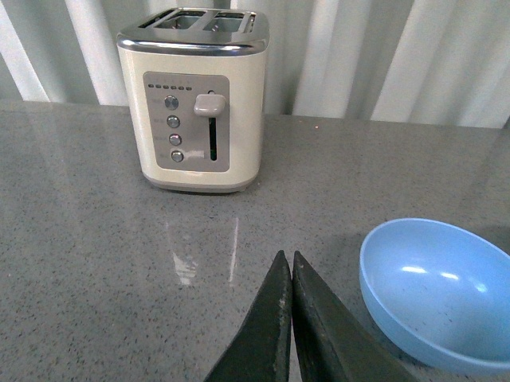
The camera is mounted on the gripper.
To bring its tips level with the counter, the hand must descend 16 centimetres.
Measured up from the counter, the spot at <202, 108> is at 13 centimetres.
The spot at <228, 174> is 4 centimetres above the counter.
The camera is 24 centimetres above the counter.
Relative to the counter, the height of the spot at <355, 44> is 15 centimetres.
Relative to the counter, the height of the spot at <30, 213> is 0 centimetres.
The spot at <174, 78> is 15 centimetres above the counter.
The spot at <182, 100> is 13 centimetres above the counter.
